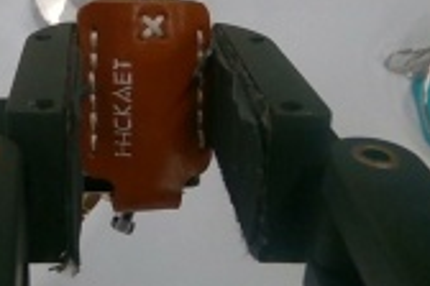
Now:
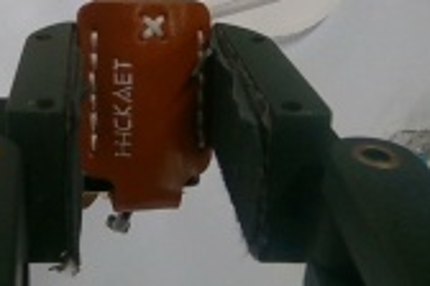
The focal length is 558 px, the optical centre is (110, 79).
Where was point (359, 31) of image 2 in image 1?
out of view
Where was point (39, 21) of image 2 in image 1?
out of view
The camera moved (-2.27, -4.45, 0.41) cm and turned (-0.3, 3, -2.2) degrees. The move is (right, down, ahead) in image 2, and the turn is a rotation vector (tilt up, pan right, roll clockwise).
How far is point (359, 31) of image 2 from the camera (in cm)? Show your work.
In image 1: out of view, so can't triangulate
Depth by eye ≈ 36.7 cm
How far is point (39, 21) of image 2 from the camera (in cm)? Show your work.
In image 1: out of view, so can't triangulate
Depth by eye ≈ 31.0 cm
